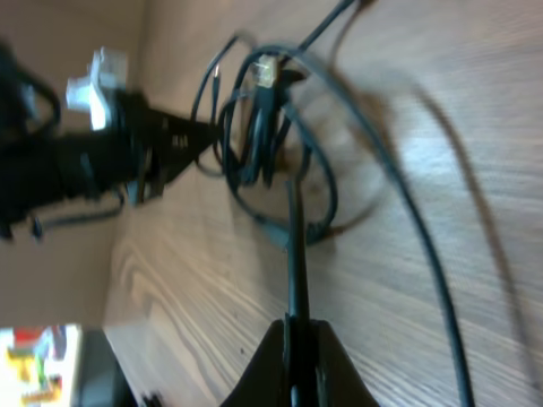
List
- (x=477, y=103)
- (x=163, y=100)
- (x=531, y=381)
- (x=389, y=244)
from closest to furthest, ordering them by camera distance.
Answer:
(x=531, y=381), (x=477, y=103), (x=389, y=244), (x=163, y=100)

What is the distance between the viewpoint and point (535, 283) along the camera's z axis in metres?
0.151

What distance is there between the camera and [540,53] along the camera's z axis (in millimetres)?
156

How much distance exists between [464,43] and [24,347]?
2300 mm

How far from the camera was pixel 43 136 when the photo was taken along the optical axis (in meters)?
0.297

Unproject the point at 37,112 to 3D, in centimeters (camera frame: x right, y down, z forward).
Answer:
(-18.0, -7.1, 29.9)

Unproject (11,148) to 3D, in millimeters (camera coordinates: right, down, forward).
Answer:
(-188, -40, 282)

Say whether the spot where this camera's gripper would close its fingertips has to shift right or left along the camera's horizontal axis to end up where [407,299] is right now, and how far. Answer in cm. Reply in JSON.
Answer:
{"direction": "right", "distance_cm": 7.0}

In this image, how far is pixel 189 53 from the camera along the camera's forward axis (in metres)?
0.539

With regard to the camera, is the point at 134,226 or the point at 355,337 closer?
the point at 355,337

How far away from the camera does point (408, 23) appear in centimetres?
21.9

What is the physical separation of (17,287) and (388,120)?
2.711ft

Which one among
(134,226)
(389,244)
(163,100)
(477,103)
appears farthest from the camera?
(134,226)

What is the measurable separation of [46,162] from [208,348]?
24.9cm

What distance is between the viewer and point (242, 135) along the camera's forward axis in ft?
1.271

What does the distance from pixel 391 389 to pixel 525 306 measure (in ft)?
0.307

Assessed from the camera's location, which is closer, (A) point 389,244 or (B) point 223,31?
(A) point 389,244

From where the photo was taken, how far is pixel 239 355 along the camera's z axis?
0.356 meters

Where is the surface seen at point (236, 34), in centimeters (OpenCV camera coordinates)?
(-3.8, -19.1, 41.7)

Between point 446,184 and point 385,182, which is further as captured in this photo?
point 385,182

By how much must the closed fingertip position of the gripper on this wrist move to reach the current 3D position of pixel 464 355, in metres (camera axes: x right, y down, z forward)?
(0.088, 0.042, 0.080)

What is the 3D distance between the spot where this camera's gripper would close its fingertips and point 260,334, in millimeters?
249

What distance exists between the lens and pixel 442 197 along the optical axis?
191mm

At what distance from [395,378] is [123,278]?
0.649 meters

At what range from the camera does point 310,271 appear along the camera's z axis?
0.278m

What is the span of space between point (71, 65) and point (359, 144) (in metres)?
0.726

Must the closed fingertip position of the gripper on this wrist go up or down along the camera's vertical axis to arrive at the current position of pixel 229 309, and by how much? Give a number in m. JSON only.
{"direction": "down", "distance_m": 0.074}
